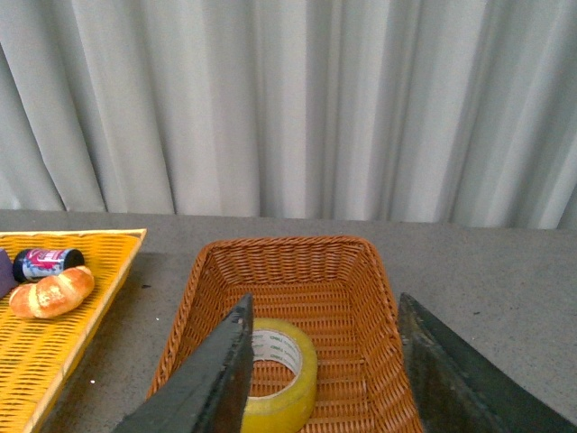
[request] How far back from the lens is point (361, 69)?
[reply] Approx. 22.6 in.
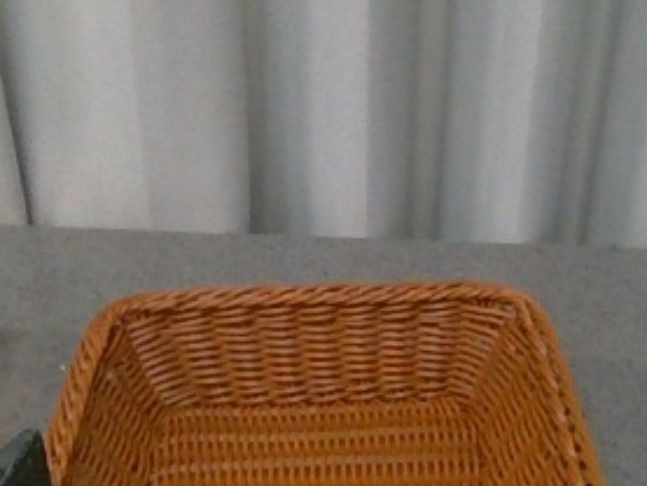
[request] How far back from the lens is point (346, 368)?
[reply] Approx. 20.1 in.
